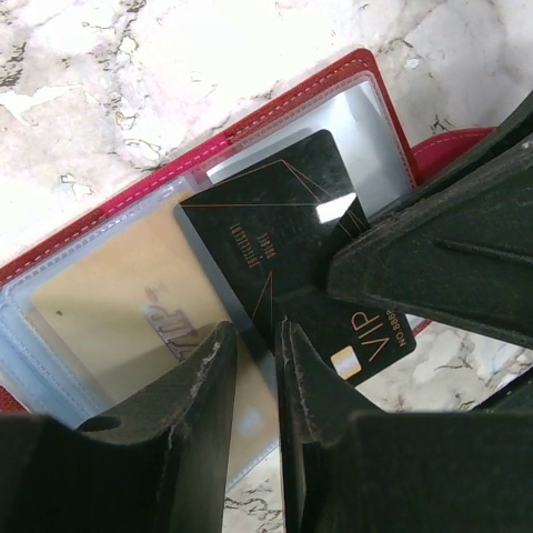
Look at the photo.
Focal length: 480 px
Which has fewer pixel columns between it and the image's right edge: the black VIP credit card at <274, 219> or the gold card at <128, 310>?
The black VIP credit card.
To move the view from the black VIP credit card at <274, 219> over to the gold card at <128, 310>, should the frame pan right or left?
Left.
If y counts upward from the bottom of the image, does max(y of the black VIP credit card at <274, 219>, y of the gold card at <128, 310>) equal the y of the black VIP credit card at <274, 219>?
Yes.
